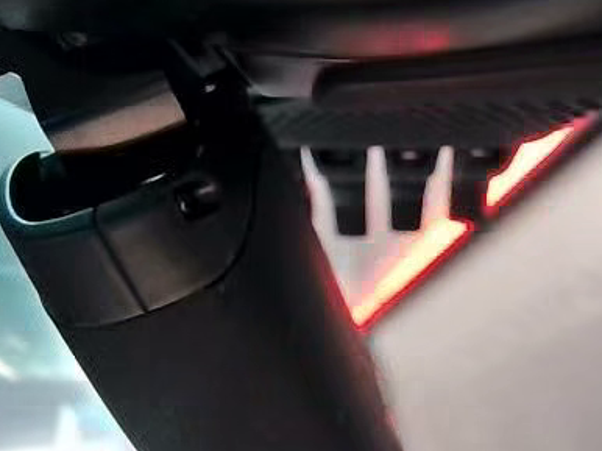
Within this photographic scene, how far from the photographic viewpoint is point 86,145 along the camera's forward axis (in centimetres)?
6.2

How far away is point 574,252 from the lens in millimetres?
800

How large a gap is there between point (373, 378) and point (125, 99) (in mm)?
56

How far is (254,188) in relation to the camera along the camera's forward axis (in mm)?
64

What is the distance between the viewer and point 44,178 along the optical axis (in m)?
0.07

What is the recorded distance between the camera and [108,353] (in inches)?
2.64

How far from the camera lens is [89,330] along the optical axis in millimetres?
66

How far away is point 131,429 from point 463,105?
6.8 centimetres

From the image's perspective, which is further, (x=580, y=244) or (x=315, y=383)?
(x=580, y=244)

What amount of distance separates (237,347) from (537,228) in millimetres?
952

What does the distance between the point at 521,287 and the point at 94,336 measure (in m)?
0.98

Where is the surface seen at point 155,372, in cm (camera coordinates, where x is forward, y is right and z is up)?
(6.8, -2.1, -2.1)

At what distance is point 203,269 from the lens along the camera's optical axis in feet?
0.21

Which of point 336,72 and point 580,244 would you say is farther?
point 580,244

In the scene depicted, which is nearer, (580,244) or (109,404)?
(109,404)

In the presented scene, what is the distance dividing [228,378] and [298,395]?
11 millimetres

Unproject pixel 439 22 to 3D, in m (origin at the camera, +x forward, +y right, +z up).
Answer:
(0.051, 0.014, 0.021)

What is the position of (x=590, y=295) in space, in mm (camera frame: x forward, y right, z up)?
(758, 498, -118)

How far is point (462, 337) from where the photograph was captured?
1094 mm

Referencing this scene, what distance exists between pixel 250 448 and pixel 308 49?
58 mm

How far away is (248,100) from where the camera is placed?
65mm
